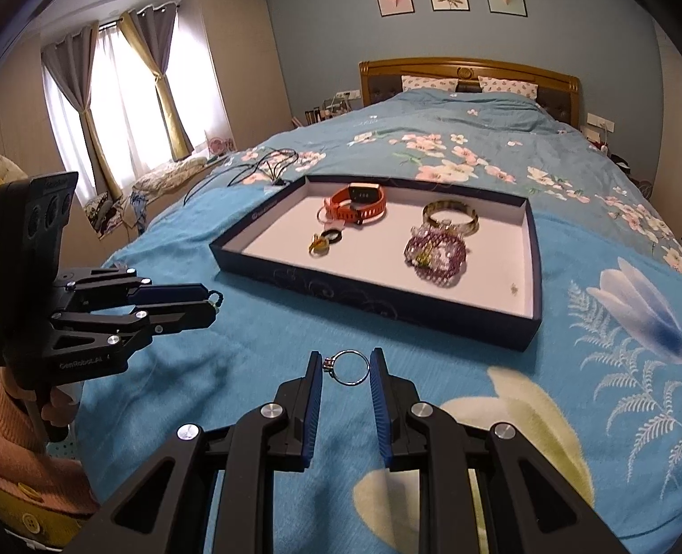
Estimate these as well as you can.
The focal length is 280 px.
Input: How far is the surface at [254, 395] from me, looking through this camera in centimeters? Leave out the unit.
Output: 16.1
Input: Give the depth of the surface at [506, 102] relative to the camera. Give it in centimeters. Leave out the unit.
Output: 124.9
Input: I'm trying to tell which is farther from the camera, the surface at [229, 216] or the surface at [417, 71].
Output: surface at [417, 71]
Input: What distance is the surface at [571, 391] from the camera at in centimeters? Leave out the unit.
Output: 11.6
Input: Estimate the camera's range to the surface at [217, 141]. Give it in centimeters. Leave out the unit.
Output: 221.1
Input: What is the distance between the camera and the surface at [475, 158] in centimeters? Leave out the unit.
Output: 65.7
